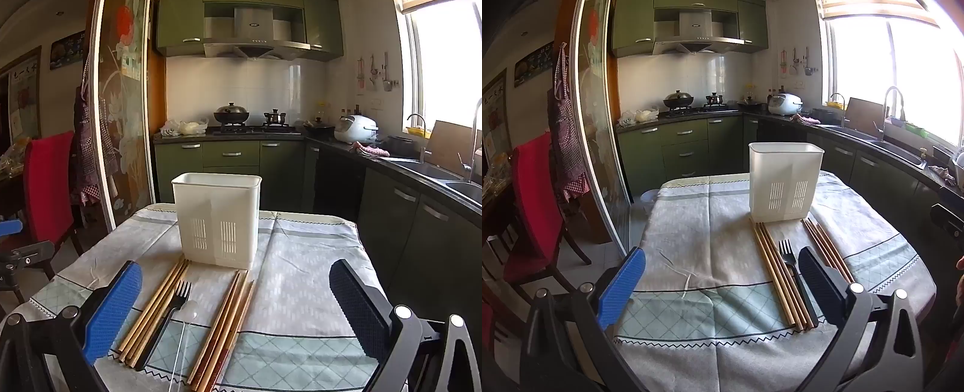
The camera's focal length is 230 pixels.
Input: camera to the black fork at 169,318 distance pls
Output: Approximately 0.28 meters
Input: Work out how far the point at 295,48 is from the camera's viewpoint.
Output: Approximately 1.69 meters
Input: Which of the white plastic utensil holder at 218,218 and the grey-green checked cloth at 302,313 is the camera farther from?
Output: The white plastic utensil holder
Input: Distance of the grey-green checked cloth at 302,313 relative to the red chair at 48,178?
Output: Approximately 1.21 meters
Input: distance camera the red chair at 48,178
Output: Approximately 0.84 meters
